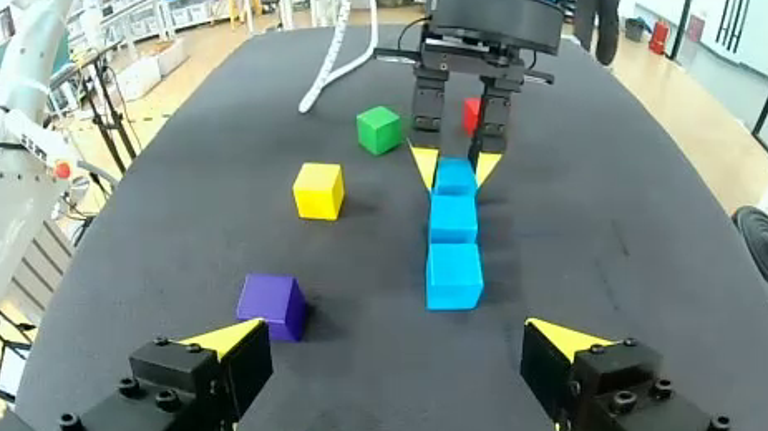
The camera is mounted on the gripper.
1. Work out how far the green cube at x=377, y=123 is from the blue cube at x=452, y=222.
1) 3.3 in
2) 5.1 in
2)
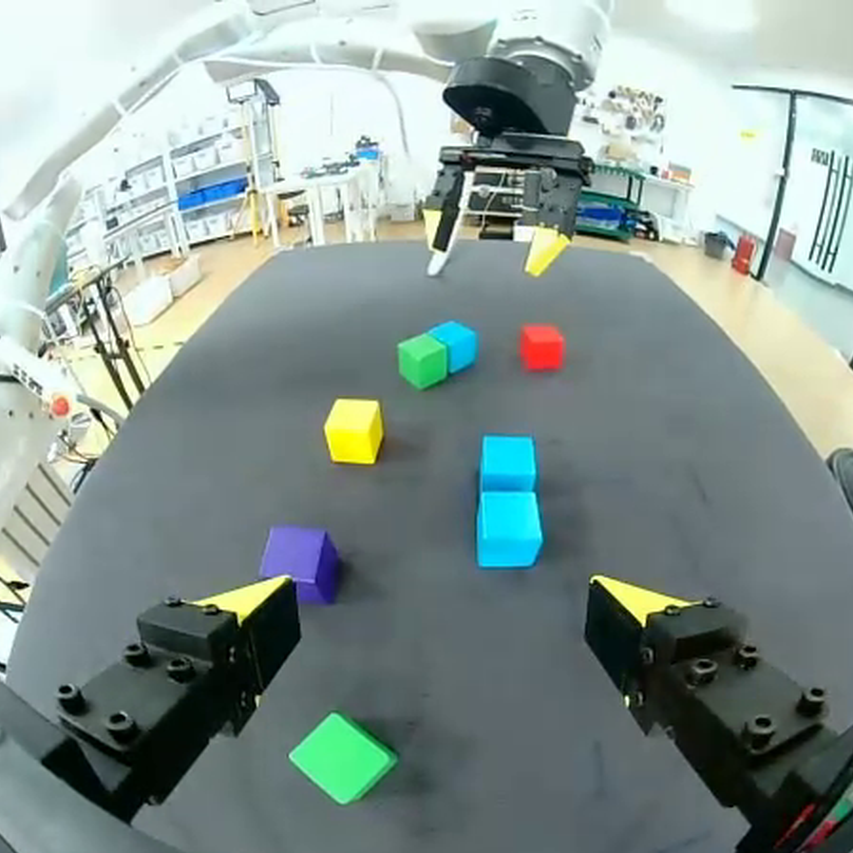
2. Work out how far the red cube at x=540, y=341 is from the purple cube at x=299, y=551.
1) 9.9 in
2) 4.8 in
1)
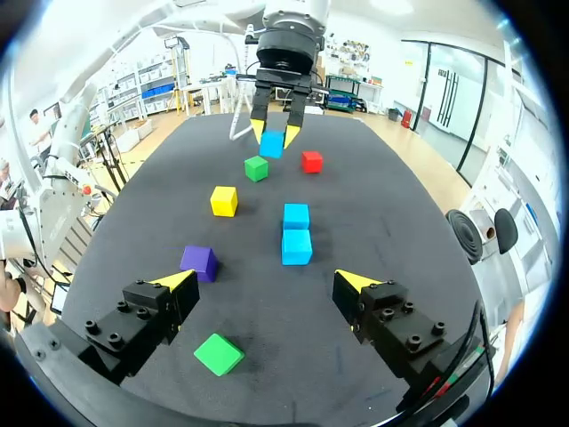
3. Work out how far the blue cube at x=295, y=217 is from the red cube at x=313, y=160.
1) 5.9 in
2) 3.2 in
1)
